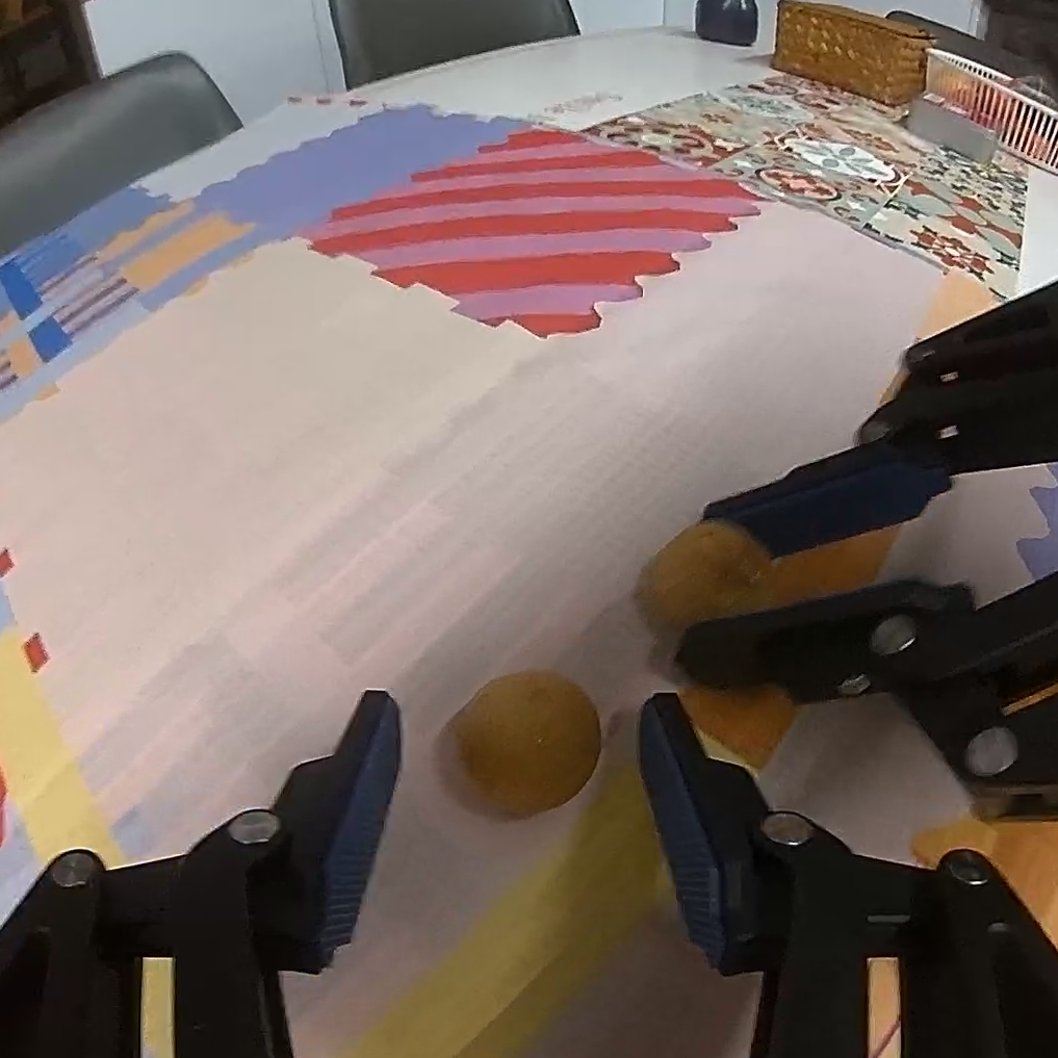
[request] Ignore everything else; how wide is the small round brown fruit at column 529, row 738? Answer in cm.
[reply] 2.7 centimetres or so.
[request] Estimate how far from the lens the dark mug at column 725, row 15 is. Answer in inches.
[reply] Maybe 23.9 inches.
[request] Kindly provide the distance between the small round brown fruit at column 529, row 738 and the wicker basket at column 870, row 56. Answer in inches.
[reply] Somewhere around 29.9 inches.
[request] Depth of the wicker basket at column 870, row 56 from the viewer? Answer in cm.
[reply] Somewhere near 45.6 centimetres.
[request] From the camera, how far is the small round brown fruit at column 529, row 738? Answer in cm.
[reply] Looks like 11.0 centimetres.
